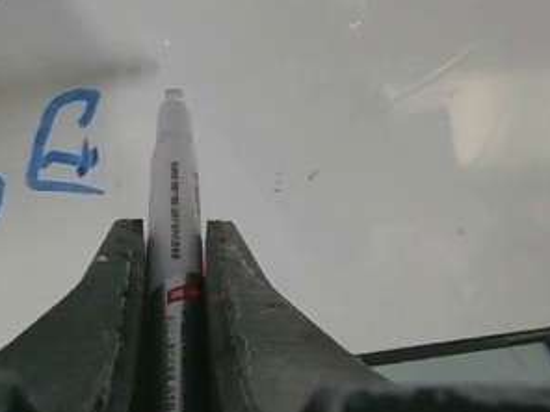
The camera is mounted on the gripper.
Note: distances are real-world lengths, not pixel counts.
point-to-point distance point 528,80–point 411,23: 4.4 centimetres.
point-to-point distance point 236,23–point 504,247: 12.1 centimetres.
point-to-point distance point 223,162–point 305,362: 15.8 centimetres.
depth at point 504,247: 27.5 centimetres.
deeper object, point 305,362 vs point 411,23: Point 411,23.
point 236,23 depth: 21.8 centimetres.
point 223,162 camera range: 23.9 centimetres.
